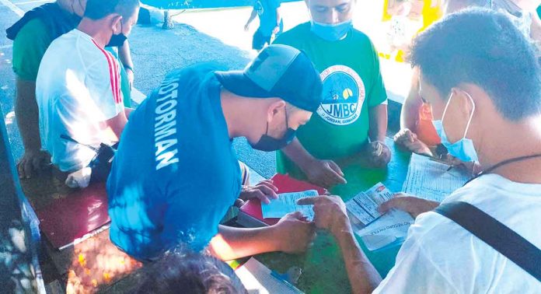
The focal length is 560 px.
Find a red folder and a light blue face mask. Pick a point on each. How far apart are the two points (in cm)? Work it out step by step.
Red folder: at (255, 204), depth: about 143.2 cm
Light blue face mask: at (462, 144), depth: about 113.5 cm
Gap in the image plane: about 45.3 cm
Depth gap = 143.2 - 113.5 = 29.7 cm
Straight-line distance = sqrt(gap in the image plane^2 + depth gap^2) = sqrt(45.3^2 + 29.7^2) = 54.2 cm
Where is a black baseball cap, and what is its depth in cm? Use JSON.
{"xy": [277, 78], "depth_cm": 121.8}
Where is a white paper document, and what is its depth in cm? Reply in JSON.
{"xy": [432, 179], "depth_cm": 156.2}
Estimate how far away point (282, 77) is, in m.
1.218
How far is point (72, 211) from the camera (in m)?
1.659
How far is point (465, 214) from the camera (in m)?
0.941
